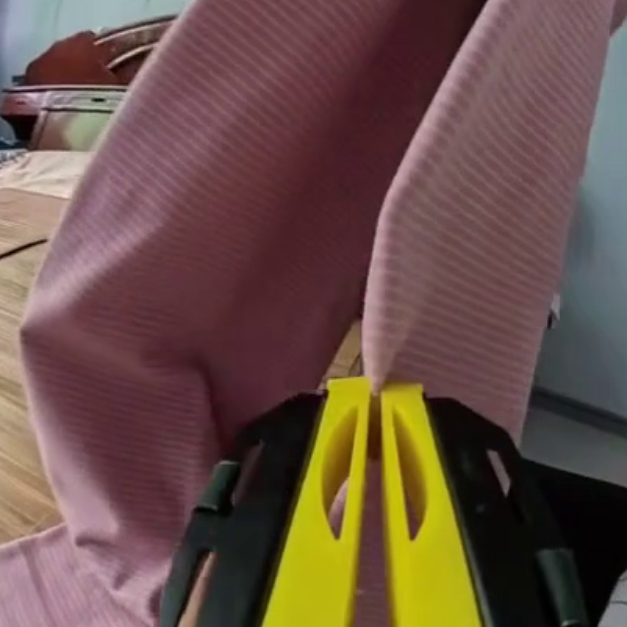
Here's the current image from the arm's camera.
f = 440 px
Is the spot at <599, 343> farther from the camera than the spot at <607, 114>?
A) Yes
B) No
A
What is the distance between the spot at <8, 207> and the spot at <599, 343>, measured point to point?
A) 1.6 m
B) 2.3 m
B
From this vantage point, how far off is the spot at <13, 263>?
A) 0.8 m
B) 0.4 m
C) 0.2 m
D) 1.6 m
A
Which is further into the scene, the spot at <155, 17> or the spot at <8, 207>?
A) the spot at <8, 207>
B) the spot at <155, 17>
B
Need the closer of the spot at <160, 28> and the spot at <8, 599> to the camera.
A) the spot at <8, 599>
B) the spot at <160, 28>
A
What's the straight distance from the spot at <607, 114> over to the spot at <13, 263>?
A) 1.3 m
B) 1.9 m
B
